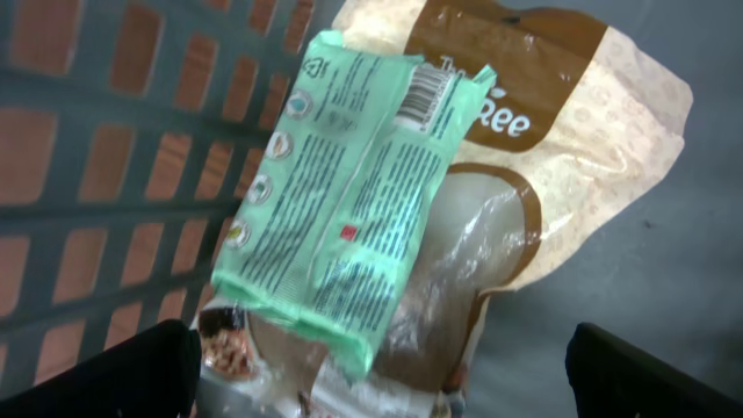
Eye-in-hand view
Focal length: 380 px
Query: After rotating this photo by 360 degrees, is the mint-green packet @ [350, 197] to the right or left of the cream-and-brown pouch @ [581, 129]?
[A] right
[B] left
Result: B
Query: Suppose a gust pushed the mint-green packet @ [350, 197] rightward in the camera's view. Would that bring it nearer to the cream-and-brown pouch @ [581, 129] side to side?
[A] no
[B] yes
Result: B
